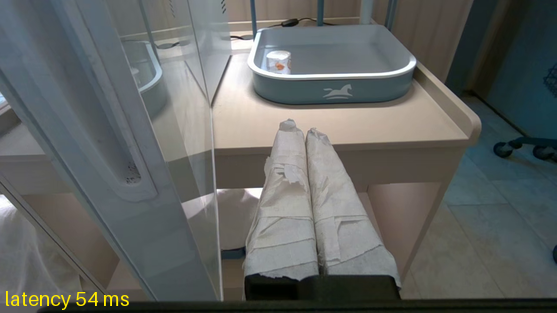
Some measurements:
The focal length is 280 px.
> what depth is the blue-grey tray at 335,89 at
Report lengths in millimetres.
536 millimetres
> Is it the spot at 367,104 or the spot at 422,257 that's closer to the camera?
The spot at 367,104
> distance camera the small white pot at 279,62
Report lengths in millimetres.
579 millimetres
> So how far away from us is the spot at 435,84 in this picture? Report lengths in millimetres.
545 millimetres
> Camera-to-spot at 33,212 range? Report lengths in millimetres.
584 millimetres
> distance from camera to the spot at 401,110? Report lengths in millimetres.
530 millimetres
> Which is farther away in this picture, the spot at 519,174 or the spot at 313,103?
The spot at 519,174
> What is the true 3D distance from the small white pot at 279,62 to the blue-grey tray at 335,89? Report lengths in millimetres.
131 millimetres
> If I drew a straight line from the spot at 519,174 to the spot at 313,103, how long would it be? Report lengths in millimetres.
1597 millimetres
